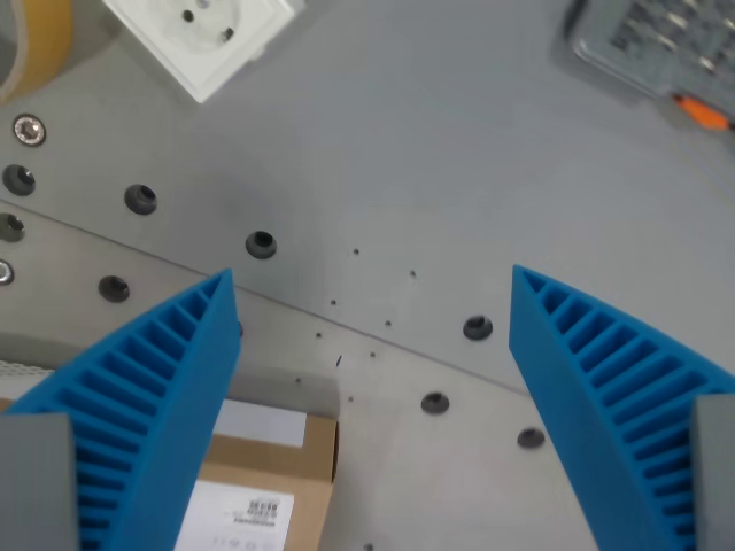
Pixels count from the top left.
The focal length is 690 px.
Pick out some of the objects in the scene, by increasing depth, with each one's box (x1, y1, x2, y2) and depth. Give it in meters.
white power socket: [103, 0, 305, 103], 0.317 m
yellow tape roll: [0, 0, 72, 103], 0.320 m
gray plastic case: [567, 0, 735, 121], 0.340 m
metal screw: [14, 114, 46, 147], 0.373 m
cardboard box: [176, 401, 339, 551], 0.398 m
metal screw: [0, 259, 15, 286], 0.410 m

